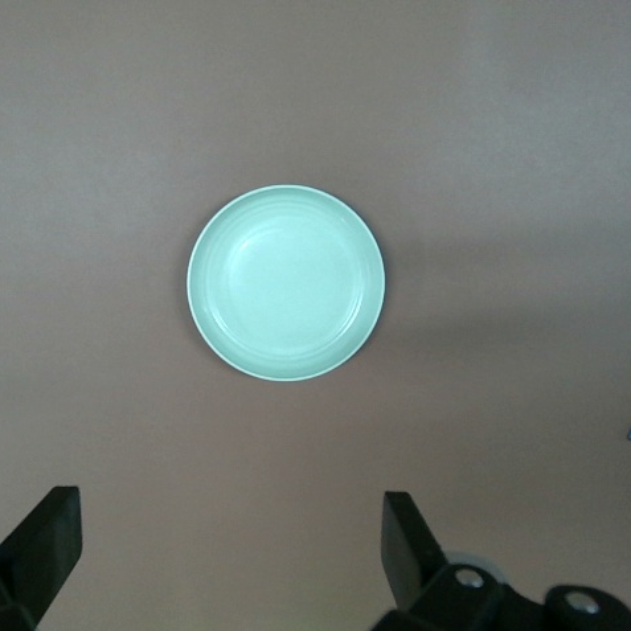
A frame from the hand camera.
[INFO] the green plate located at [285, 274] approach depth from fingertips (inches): 15
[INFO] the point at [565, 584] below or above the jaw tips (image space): below
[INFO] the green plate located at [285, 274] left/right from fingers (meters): 0.03 right
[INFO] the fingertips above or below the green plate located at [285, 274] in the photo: below
